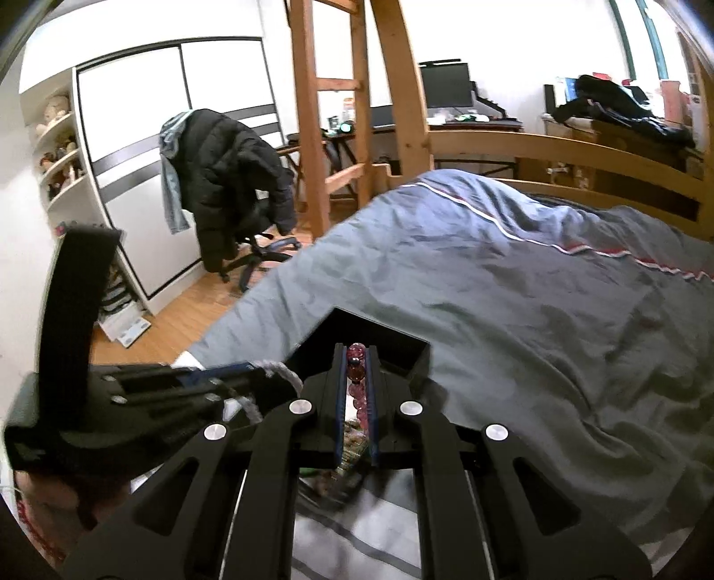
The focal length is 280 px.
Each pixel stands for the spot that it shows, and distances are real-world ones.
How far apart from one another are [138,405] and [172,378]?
0.065 meters

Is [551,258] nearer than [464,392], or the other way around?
[464,392]

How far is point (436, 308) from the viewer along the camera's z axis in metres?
0.344

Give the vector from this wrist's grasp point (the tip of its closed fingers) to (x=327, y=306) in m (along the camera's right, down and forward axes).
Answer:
(-0.042, -0.012, 0.242)

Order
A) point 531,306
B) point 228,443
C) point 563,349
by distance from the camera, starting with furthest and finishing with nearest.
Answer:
point 531,306, point 563,349, point 228,443

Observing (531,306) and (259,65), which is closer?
(531,306)

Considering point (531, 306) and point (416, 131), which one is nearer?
point (531, 306)

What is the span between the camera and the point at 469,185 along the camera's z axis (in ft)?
1.698

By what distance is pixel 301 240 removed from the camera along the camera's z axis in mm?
2024

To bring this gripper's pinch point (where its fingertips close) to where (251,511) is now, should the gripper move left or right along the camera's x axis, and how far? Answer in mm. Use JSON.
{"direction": "left", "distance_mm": 23}

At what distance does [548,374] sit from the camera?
0.228 metres

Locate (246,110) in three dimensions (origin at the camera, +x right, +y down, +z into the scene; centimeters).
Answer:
(-97.6, -156.4, 192.1)

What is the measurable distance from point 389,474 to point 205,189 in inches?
51.38

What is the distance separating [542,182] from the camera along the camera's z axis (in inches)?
52.10

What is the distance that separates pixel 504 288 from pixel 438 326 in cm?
13.3

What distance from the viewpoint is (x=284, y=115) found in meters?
2.226

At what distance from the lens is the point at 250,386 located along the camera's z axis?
0.166 metres

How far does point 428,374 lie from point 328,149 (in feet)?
5.488

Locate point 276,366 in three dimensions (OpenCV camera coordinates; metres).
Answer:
(-0.058, 0.057, 0.186)

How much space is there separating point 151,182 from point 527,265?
209.0cm

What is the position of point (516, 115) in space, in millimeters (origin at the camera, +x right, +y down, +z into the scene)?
(1081, -1167, 1362)

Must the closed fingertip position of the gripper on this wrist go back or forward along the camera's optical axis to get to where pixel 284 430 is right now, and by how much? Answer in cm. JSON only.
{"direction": "back", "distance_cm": 6.1}

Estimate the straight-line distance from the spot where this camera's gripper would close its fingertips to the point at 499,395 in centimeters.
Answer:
19.5

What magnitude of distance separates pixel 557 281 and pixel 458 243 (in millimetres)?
182

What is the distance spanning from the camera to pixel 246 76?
1.785m

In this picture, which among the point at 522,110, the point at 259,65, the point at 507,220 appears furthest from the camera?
the point at 259,65

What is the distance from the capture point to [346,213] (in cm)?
223.5
